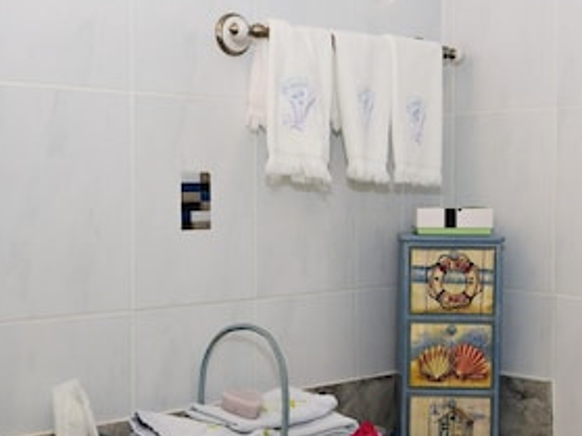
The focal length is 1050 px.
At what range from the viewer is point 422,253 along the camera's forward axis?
6.30ft

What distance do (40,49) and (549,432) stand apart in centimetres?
114

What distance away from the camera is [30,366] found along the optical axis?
154cm

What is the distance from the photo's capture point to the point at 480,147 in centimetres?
206

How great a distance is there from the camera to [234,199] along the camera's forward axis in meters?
1.79

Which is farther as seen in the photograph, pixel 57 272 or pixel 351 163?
pixel 351 163

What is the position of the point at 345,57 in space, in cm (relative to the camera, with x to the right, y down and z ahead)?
(10, -29, 188)

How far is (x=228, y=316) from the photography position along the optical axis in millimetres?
1788

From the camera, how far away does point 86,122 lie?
1.58 m

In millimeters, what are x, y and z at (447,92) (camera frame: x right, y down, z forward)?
(315, -252, 2111)

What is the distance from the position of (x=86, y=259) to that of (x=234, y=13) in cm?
50

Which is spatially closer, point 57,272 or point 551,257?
point 57,272

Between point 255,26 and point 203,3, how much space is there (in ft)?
0.33

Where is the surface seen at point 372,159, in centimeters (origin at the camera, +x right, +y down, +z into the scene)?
(15, -11, 192)

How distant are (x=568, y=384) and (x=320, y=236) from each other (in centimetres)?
53

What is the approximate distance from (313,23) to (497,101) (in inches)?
15.7

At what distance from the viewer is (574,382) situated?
6.23ft

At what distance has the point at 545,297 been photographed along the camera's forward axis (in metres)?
1.95

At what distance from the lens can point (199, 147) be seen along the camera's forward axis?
173cm

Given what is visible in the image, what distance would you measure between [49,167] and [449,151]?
888 mm
